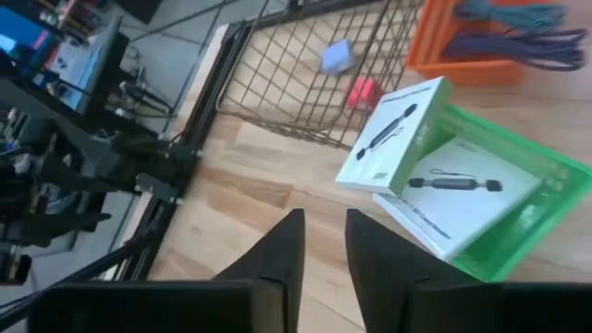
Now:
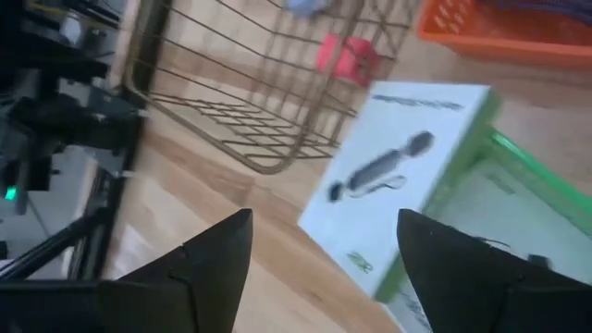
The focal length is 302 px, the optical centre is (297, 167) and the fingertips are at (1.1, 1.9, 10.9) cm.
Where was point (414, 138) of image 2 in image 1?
[407, 109]
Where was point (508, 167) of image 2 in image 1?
[470, 138]
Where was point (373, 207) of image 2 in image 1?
[385, 148]
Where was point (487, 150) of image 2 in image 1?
[455, 130]
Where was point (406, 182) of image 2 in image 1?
[403, 129]
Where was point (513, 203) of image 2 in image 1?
[475, 156]
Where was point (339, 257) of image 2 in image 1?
[366, 180]
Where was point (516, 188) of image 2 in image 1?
[477, 148]
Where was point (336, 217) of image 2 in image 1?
[362, 165]
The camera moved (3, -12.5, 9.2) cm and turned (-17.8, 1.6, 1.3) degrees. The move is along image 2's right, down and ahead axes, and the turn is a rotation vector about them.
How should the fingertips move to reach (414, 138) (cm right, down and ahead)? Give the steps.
Match in image 1: (407, 109)
Lens distortion: small
With the camera's turn undone = (407, 109) rotated by (17.8, -1.6, -1.3) degrees = (407, 0)
Parallax in y = 0 - 138 = -138 px
Pixels from centre = 0 - 167 = -167 px
Depth = (focal length * move down - pixels from centre * move ahead) / parallax = (302 * (-12.5) - (-167) * 9.2) / (-138) = (-3775 - (-1536.4)) / (-138) = -2238.6 / (-138) = 16.2 cm
Right of the camera = (x - centre x) * depth / focal length = (414 - 297) * 16.2 / 302 = 6.3 cm
Down from the camera = (y - centre y) * depth / focal length = (138 - 167) * 16.2 / 302 = -1.6 cm
From the fingertips = (right, down, depth) - fingertips = (6.3, -1.6, 16.2) - (1.1, 1.9, 10.9) = (5.2, -3.5, 5.3) cm
Between the fingers? no
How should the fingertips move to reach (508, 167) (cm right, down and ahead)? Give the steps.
Match in image 1: (470, 138)
Lens distortion: small
With the camera's turn undone = (470, 138) rotated by (17.8, -1.6, -1.3) degrees = (471, 34)
Parallax in y = 34 - 167 = -133 px
Pixels from centre = 34 - 167 = -133 px
Depth = (focal length * move down - pixels from centre * move ahead) / parallax = (302 * (-12.5) - (-133) * 9.2) / (-133) = (-3775 - (-1223.6)) / (-133) = -2551.4 / (-133) = 19.2 cm
Right of the camera = (x - centre x) * depth / focal length = (508 - 297) * 19.2 / 302 = 13.4 cm
Down from the camera = (y - centre y) * depth / focal length = (167 - 167) * 19.2 / 302 = 0.0 cm
From the fingertips = (right, down, depth) - fingertips = (13.4, 0.0, 19.2) - (1.1, 1.9, 10.9) = (12.3, -1.9, 8.3) cm
Between the fingers? no
